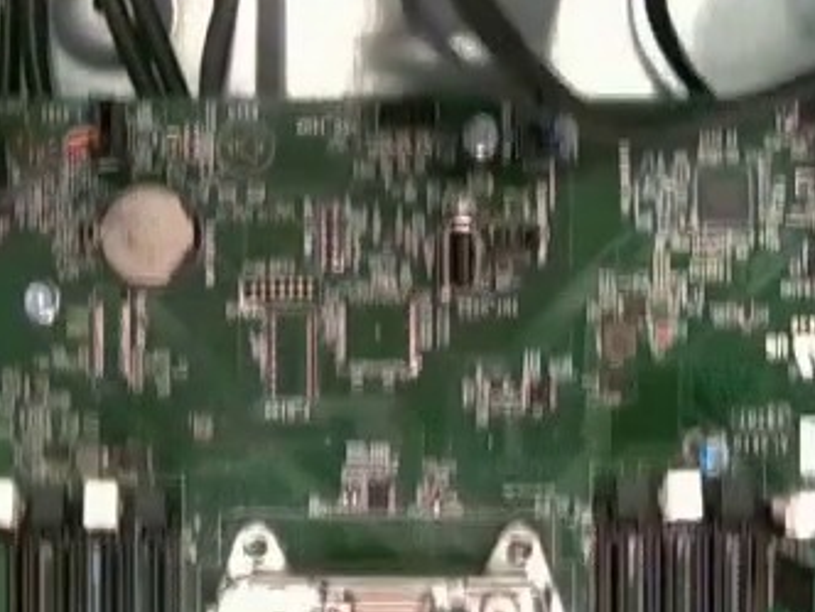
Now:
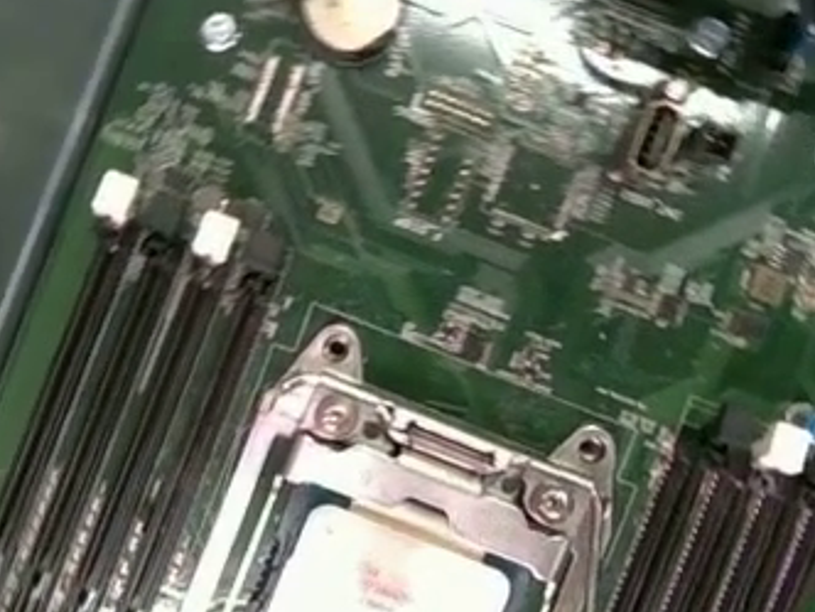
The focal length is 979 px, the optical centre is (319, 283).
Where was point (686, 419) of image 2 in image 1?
[594, 487]
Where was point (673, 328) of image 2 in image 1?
[551, 409]
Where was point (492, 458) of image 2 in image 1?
[431, 595]
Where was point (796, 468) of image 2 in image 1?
[698, 512]
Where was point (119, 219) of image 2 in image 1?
[10, 524]
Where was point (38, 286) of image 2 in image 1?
out of view
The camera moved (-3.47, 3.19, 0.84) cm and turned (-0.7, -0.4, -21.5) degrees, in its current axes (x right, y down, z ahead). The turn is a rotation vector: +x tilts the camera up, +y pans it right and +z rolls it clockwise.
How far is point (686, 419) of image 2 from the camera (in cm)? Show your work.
Match in image 1: (594, 487)
Lens distortion: small
Without the rotation = (594, 487) rotated by (0.7, 0.4, 21.5) degrees = (509, 563)
Disparity in x = 509 - 686 = -177 px
Pixels from centre = 509 - 319 = 190 px
Depth = (focal length * move right - pixels from centre * move ahead) / disparity = (979 * (-3.47) - 190 * 0.84) / (-177) = (-3397.13 - 159.6) / (-177) = -3556.73 / (-177) = 20.1 cm
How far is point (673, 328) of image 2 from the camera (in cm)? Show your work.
Match in image 1: (551, 409)
Lens distortion: small
Without the rotation = (551, 409) rotated by (0.7, 0.4, 21.5) degrees = (497, 475)
Disparity in x = 497 - 673 = -176 px
Pixels from centre = 497 - 319 = 178 px
Depth = (focal length * move right - pixels from centre * move ahead) / disparity = (979 * (-3.47) - 178 * 0.84) / (-176) = (-3397.13 - 149.52) / (-176) = -3546.65 / (-176) = 20.2 cm
